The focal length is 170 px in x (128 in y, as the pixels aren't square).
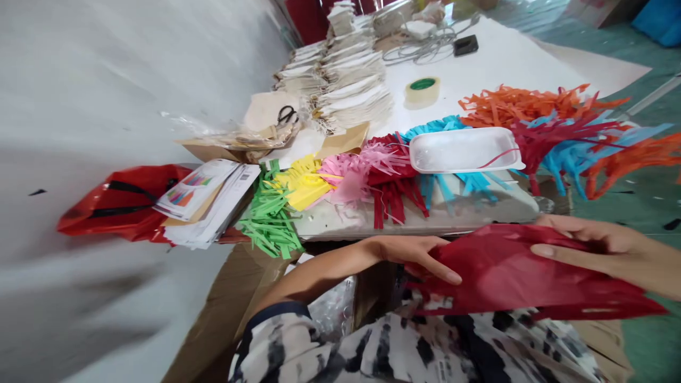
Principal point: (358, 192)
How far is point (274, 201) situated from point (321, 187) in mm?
145

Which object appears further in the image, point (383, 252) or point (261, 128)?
point (261, 128)

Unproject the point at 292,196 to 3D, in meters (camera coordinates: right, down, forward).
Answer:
(-0.176, 0.015, 0.447)

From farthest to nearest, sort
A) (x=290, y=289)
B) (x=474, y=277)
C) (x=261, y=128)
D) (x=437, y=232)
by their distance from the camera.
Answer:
(x=261, y=128)
(x=437, y=232)
(x=290, y=289)
(x=474, y=277)

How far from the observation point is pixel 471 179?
36.7 cm

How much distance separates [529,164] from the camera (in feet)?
1.05

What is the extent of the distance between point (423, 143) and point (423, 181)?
119mm

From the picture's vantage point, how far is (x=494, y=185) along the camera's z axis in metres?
0.35

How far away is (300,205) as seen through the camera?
44.6cm

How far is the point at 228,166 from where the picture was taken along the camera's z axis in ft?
1.88

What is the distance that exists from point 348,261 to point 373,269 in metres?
0.26

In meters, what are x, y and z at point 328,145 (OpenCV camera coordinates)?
(-0.106, -0.226, 0.605)

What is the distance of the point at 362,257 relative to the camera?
0.29 m

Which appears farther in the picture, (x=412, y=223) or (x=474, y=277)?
(x=412, y=223)

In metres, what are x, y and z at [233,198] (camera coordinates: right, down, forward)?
(-0.395, 0.027, 0.530)

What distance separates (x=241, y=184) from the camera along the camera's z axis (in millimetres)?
551

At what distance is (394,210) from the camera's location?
0.39 m

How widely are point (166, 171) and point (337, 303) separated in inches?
37.56

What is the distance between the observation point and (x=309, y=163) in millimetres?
560

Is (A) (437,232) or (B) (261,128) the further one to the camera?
(B) (261,128)

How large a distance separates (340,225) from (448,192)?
280mm

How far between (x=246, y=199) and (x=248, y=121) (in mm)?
530

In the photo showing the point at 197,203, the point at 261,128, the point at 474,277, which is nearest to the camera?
the point at 474,277
